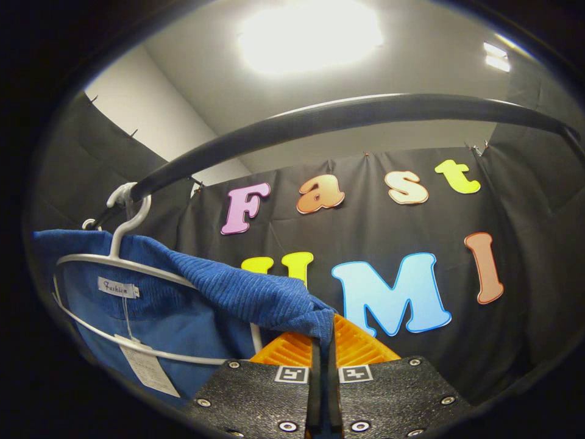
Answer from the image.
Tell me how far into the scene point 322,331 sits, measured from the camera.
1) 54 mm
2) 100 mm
2
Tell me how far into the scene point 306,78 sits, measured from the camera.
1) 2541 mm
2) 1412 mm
2
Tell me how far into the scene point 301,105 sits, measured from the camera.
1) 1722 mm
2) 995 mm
1
